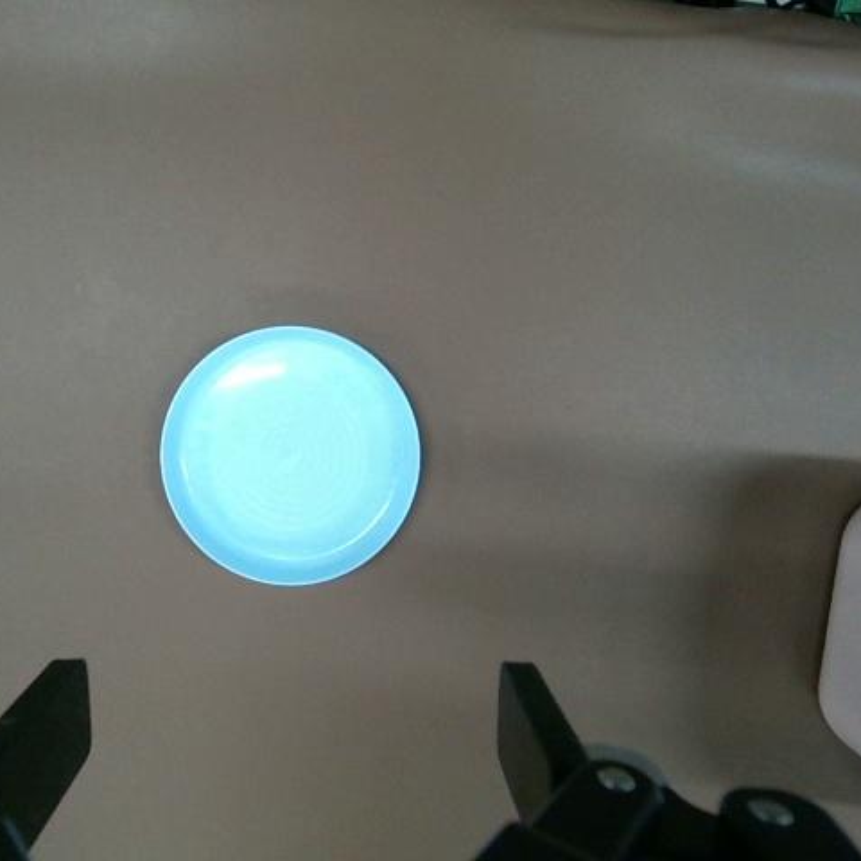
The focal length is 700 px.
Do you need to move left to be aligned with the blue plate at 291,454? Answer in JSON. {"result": true}
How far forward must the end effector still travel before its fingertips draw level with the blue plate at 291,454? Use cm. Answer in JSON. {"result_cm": 34.9}
